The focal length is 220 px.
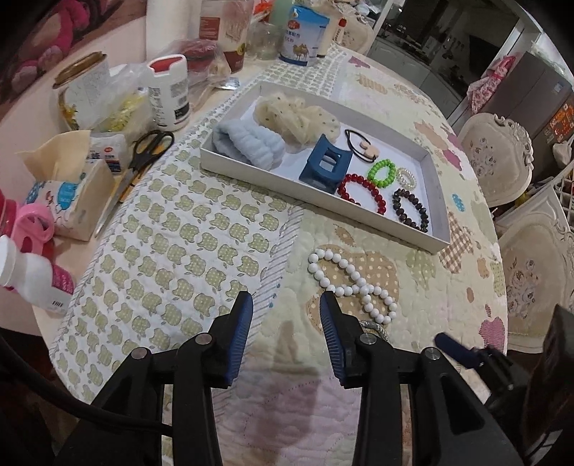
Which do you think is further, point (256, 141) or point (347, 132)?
point (347, 132)

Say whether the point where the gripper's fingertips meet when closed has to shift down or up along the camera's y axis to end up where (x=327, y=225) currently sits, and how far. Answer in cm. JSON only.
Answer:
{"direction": "up", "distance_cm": 5.2}

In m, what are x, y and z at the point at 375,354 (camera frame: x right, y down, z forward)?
(0.032, 0.042, 0.068)

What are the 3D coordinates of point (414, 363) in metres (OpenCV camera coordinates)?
(0.050, 0.048, 0.067)

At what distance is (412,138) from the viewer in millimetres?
397

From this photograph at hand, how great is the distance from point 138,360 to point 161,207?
0.181 meters

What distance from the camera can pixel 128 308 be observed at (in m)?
0.159

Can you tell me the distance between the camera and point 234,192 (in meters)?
0.235

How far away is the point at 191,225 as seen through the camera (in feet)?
0.678

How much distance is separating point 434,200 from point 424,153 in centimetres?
11.2

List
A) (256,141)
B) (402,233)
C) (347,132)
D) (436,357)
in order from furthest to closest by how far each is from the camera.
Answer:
1. (347,132)
2. (402,233)
3. (256,141)
4. (436,357)

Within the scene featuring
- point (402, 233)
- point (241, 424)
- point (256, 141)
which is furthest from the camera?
point (402, 233)

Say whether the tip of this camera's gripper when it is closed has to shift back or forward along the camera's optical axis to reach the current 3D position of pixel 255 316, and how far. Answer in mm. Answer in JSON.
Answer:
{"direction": "forward", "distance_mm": 56}

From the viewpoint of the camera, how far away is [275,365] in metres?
0.172

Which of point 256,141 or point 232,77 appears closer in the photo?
point 256,141

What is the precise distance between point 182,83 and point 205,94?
0.104 metres

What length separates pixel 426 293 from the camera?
23.6cm

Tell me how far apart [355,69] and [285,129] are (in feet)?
1.782

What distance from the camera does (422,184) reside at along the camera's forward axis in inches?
12.80

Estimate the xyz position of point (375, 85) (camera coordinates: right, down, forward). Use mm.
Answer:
(265, -467, 500)

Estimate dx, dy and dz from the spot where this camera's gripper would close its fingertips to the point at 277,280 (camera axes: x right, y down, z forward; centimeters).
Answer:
(-0.9, 0.3, 7.5)

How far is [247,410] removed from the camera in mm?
148

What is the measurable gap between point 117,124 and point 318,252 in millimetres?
305

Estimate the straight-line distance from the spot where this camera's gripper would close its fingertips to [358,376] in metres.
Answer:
0.071

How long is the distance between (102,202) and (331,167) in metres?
0.294

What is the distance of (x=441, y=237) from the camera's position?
259 millimetres

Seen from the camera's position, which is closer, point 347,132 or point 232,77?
point 347,132
